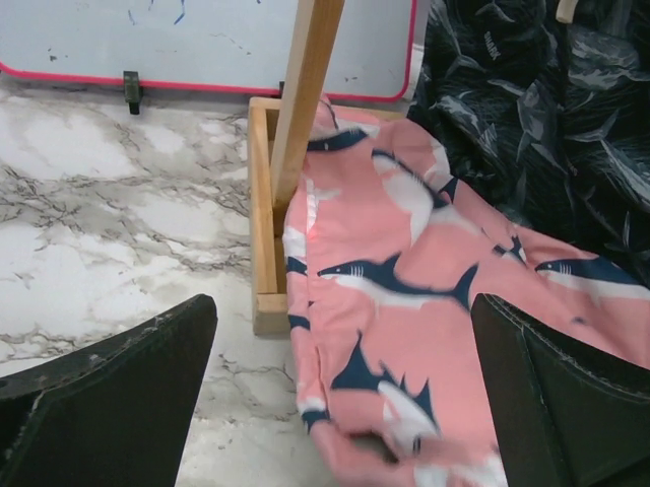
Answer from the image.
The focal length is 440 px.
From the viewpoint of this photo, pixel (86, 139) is 453 millimeters away.
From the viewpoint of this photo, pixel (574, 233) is 392 millimeters away.
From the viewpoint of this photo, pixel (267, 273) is 361 millimeters away.
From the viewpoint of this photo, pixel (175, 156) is 464 millimeters away.
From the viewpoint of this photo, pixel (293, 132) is 317 millimeters away.
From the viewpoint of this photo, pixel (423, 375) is 307 millimeters away.
